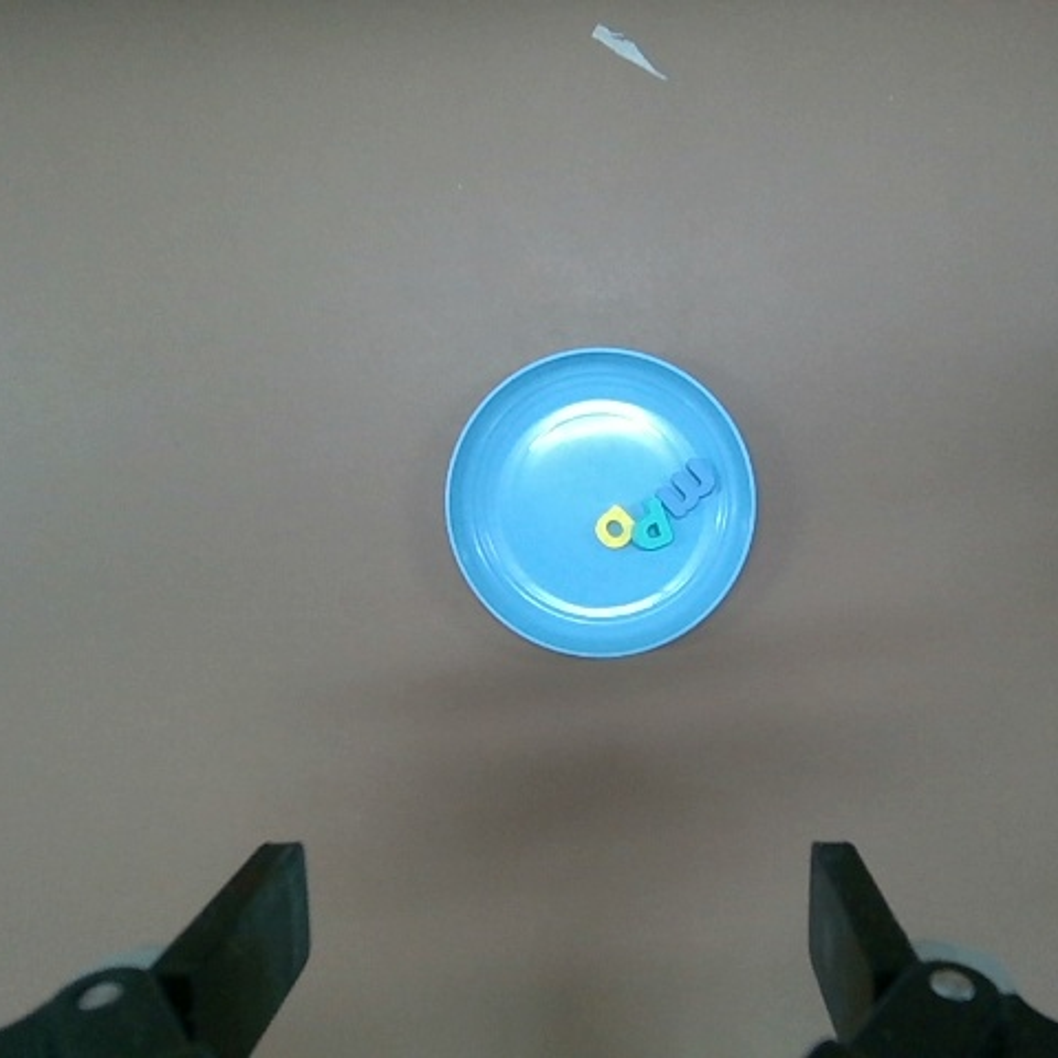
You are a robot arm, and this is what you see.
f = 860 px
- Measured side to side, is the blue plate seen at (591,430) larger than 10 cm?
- Yes.
